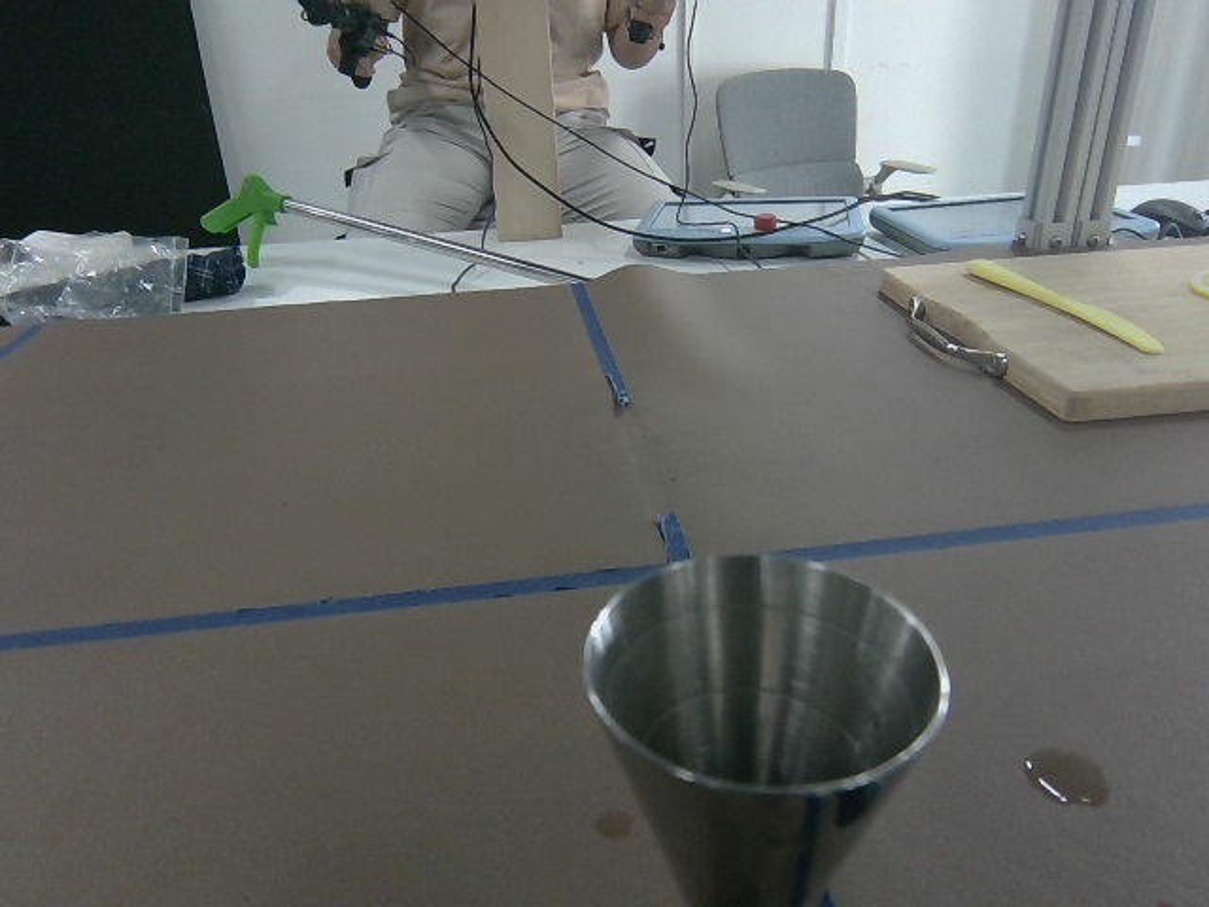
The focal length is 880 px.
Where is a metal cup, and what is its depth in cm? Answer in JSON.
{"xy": [766, 690], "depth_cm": 14.1}
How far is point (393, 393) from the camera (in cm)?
50.5
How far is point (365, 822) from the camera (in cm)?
23.9
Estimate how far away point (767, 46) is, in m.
2.49
